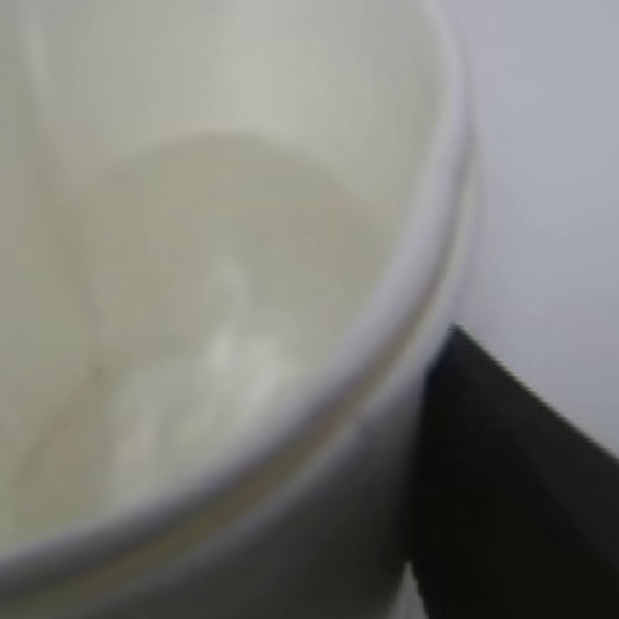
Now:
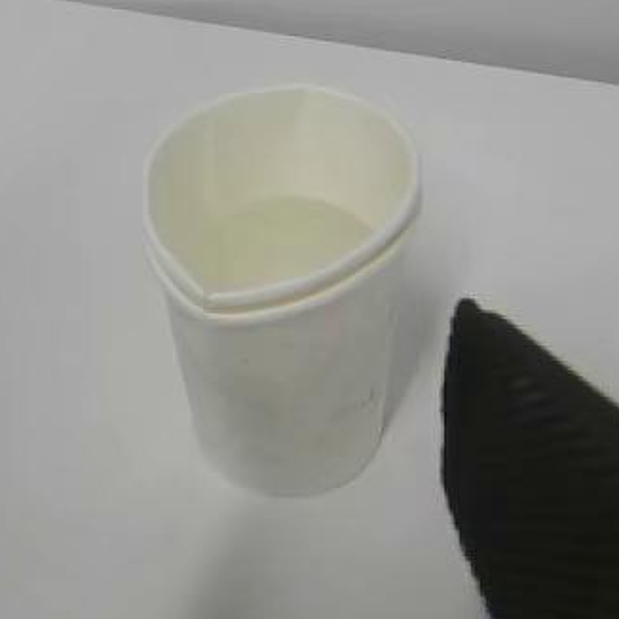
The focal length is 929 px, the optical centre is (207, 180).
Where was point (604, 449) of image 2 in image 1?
on the gripper
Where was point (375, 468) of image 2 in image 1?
out of view
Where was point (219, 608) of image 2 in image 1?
out of view
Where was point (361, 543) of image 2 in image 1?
out of view
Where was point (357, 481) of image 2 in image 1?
out of view
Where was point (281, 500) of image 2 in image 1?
out of view
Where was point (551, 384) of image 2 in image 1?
on the gripper
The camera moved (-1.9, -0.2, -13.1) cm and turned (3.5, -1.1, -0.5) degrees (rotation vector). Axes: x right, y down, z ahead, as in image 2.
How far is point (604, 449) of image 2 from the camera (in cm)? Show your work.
Same point in image 1: it moves with the camera, so can't triangulate
Depth by eye: about 8.4 cm
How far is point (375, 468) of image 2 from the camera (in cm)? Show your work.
Same point in image 1: out of view, so can't triangulate
Depth by eye: about 25.7 cm
